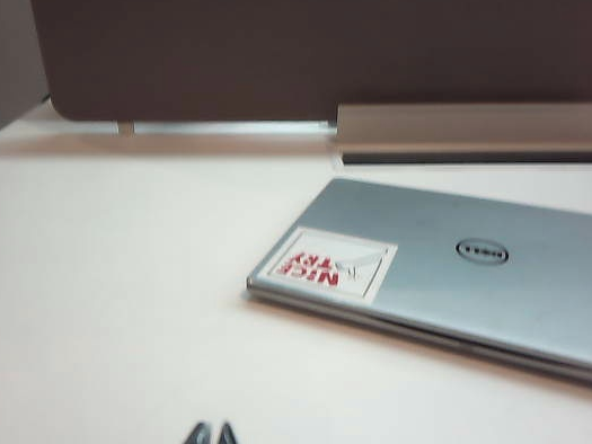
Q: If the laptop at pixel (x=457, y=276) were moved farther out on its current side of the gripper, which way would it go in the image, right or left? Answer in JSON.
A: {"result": "right"}
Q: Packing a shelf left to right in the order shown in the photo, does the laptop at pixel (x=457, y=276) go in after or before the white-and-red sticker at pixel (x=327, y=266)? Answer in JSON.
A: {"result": "after"}
